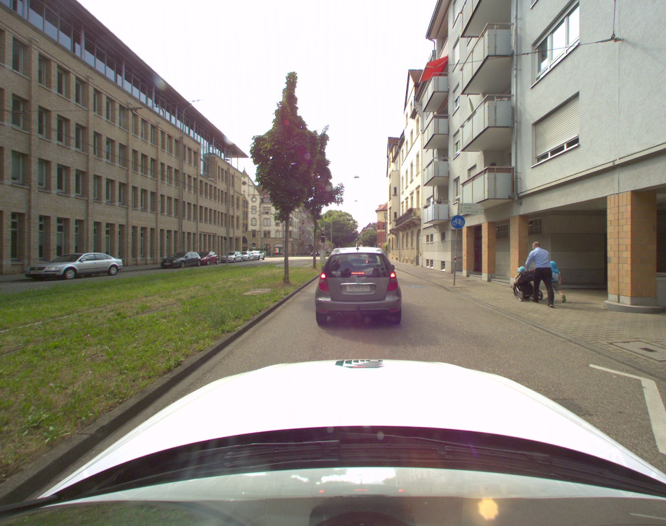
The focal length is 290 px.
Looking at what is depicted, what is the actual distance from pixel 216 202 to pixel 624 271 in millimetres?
43821

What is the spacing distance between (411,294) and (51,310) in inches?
381

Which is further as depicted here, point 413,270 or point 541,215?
point 413,270

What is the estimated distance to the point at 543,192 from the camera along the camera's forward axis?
9.15m

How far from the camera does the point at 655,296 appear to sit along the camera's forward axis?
6206mm

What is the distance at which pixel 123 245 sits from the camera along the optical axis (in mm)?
26437

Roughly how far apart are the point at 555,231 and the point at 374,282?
30.9ft

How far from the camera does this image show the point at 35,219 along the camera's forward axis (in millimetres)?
19263

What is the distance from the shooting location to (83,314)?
7093mm

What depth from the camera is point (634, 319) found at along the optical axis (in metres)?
5.65

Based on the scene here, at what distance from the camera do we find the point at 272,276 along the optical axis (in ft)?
53.1

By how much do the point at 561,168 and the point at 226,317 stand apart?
33.4ft

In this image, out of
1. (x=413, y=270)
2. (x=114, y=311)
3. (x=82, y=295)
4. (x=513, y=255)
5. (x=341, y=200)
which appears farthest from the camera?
(x=413, y=270)

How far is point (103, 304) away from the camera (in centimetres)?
836

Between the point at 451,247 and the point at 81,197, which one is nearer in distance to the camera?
the point at 451,247

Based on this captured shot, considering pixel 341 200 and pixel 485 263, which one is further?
pixel 341 200

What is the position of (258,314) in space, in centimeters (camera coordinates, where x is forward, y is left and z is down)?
(686, 165, 114)

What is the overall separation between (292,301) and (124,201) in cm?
2510

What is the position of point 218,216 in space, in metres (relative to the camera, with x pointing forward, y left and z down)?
(43.87, 16.54, -6.80)

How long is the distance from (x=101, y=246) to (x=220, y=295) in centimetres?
2072

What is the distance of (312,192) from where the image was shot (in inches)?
798

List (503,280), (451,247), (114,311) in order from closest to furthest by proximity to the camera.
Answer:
(114,311)
(503,280)
(451,247)

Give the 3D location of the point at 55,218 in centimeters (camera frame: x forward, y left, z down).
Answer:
(2060, 1820, -299)
